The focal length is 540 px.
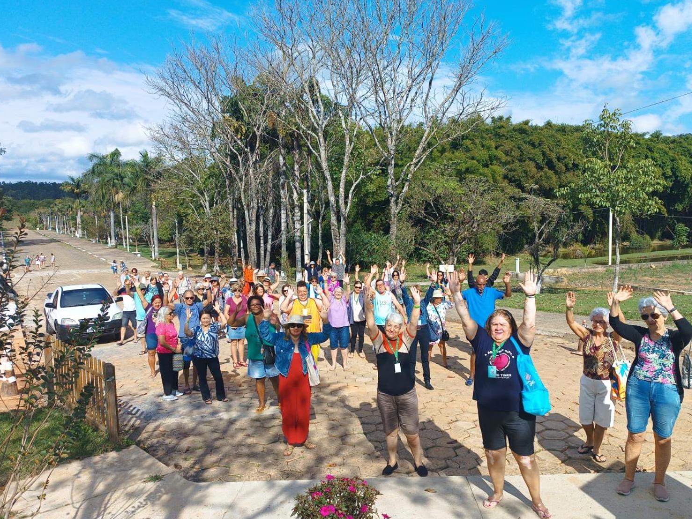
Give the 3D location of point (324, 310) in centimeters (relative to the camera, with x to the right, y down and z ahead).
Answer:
(-37, 90, 955)

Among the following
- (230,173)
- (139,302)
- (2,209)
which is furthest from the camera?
(230,173)

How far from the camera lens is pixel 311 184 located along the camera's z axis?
38570 mm

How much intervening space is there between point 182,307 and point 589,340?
6.08 metres

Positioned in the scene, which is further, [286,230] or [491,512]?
[286,230]

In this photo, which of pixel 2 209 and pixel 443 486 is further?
pixel 443 486

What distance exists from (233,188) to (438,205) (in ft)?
43.1

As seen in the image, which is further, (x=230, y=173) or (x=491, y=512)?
(x=230, y=173)

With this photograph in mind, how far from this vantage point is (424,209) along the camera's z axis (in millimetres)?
33739

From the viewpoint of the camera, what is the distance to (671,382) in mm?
4616

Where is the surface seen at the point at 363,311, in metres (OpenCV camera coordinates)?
(0.33, 1.00, 10.38)

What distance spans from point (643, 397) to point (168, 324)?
246 inches

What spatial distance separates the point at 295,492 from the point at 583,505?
2.61 m

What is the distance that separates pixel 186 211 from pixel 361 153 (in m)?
16.3

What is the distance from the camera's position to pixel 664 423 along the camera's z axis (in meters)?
4.61

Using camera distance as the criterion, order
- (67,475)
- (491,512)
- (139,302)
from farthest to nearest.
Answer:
(139,302) → (67,475) → (491,512)

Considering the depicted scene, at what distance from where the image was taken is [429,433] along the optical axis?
677cm

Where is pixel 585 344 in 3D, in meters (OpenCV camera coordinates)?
(2.64, 0.94, 5.91)

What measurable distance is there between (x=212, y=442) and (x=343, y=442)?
63.8 inches

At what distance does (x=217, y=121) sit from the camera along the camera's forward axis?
2913 centimetres

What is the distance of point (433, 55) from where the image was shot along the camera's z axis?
22.6m

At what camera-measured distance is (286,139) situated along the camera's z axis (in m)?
29.7

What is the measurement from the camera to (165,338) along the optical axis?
8026 millimetres
